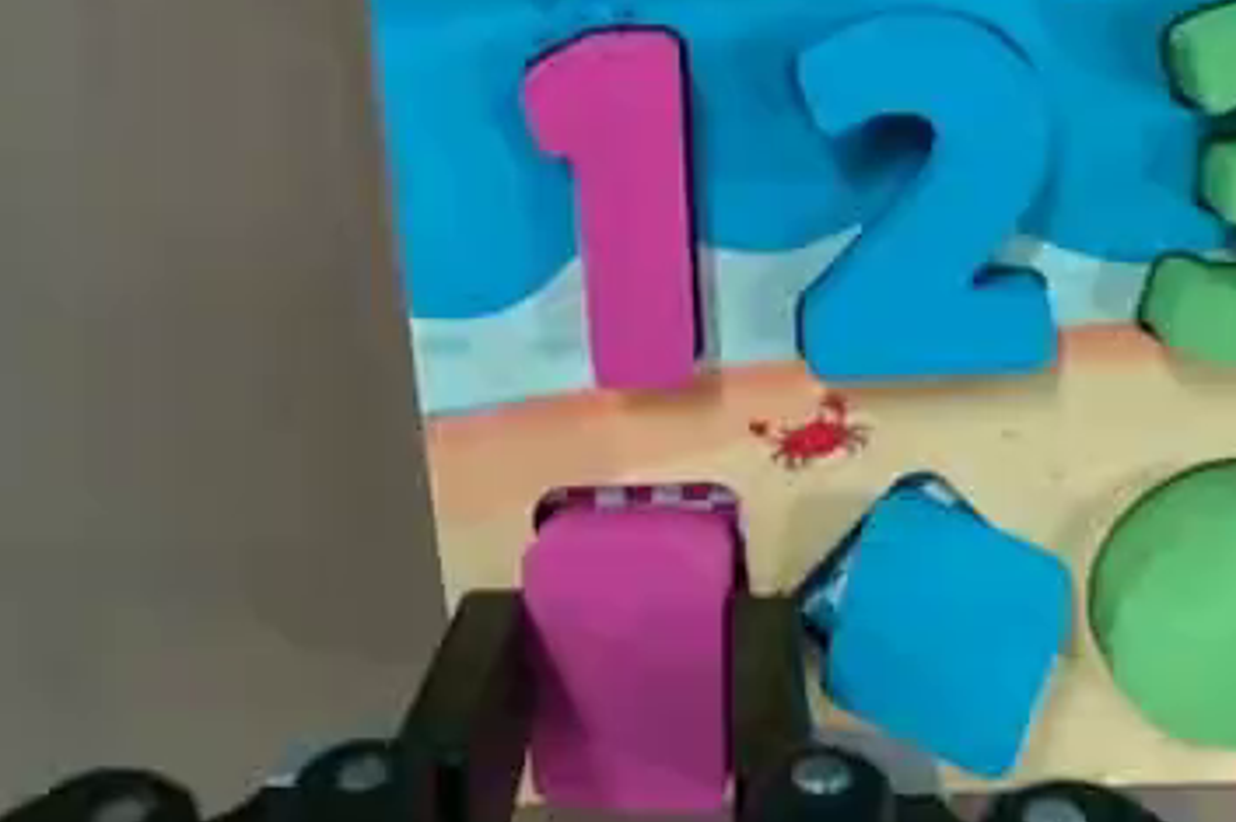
A person facing the same way as the camera: which side of the pink block at (628, 589) is the blue square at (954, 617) on for them, right or left? -> right
Which side of the pink block at (628, 589) needs a block so the blue square can't slide sideways into it, left or right, from the camera's view? -> right
